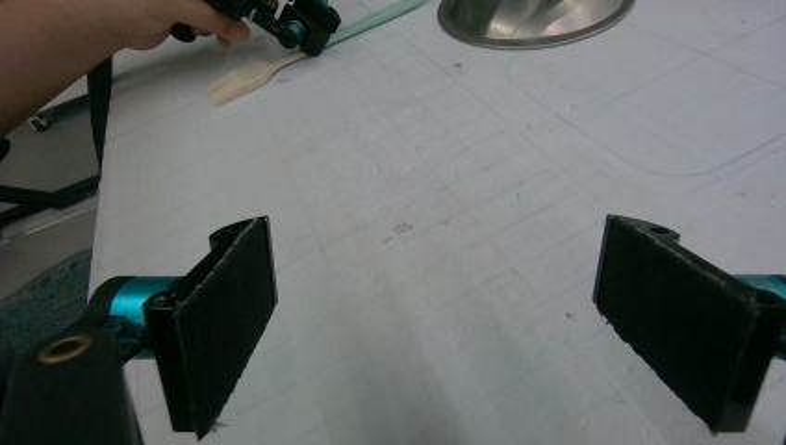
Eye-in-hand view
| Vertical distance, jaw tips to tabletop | 0.063 m |
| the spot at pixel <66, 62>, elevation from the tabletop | 0.048 m |
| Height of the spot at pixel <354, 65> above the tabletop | 0.000 m |
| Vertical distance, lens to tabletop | 0.153 m |
